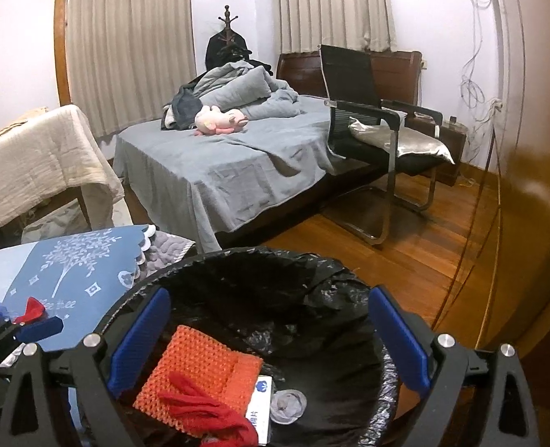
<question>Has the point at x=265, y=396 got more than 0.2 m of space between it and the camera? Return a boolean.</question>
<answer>true</answer>
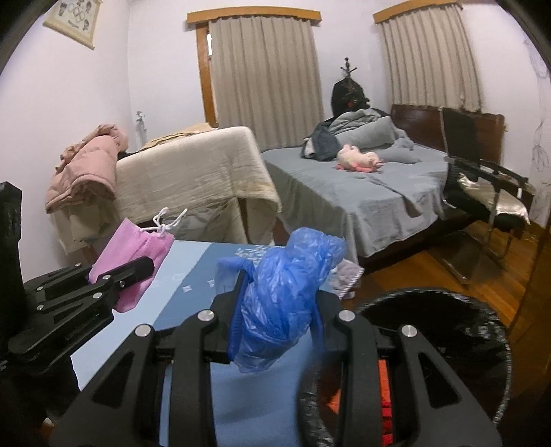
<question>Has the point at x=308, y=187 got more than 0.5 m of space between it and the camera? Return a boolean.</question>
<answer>true</answer>
